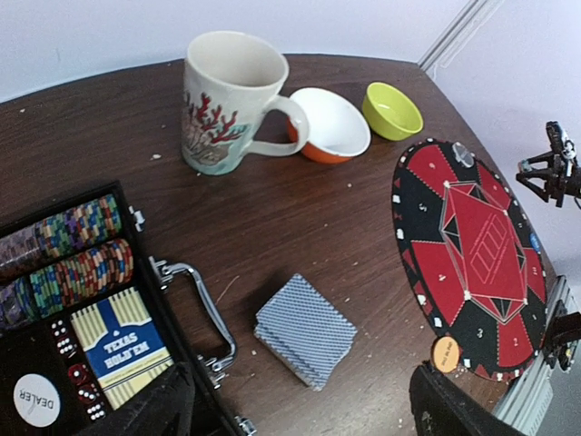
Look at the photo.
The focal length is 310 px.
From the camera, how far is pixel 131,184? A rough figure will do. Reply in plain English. Somewhere near 29cm.
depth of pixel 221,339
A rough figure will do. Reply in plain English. It's about 26cm away.
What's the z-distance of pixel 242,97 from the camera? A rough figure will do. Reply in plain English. Roughly 23cm from the viewpoint.
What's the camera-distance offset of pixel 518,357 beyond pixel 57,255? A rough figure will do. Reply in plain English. It's 20cm farther away.
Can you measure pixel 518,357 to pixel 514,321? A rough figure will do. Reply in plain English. Looks like 7cm.
